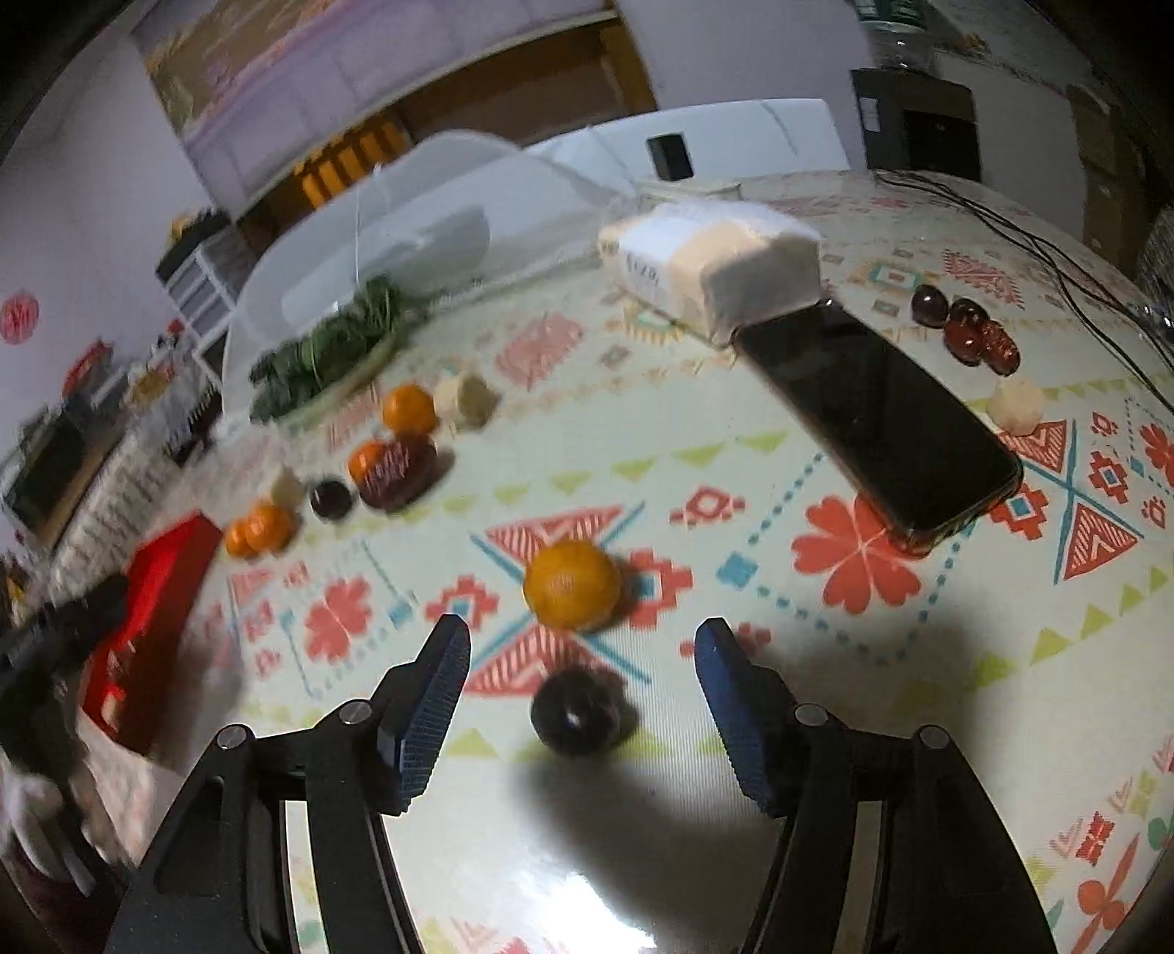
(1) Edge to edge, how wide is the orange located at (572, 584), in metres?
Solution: 0.033 metres.
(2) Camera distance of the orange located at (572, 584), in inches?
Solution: 5.6 inches.
